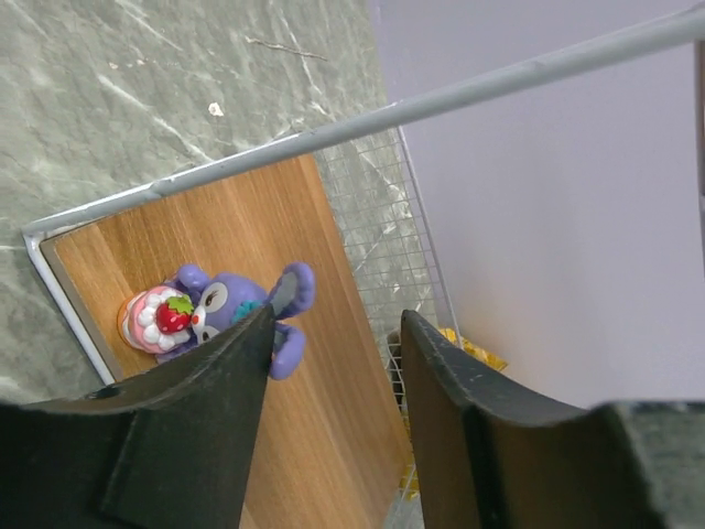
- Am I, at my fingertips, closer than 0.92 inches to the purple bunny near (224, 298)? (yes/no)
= No.
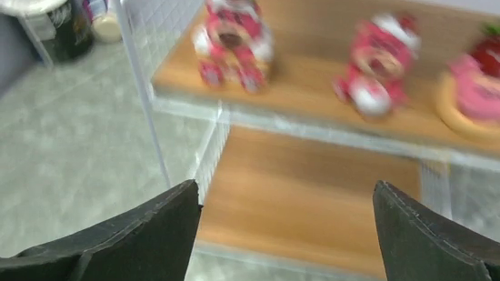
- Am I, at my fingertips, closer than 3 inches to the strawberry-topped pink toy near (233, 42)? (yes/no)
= No.
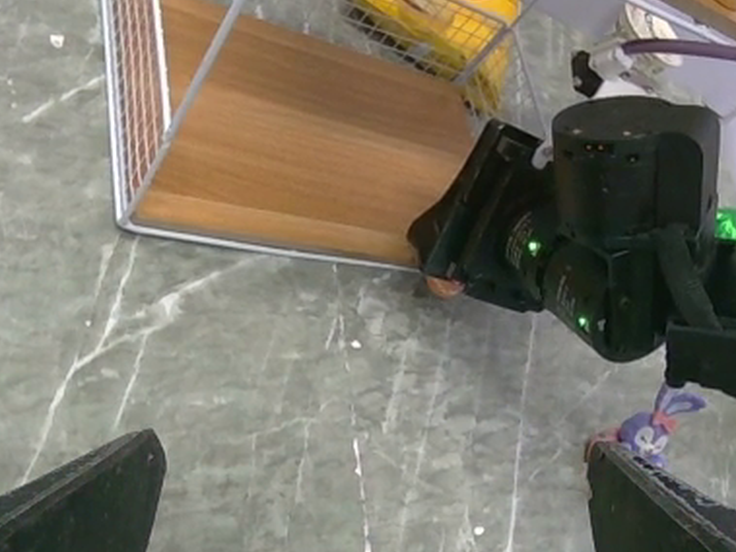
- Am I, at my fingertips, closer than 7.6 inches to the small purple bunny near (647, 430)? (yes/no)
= No.
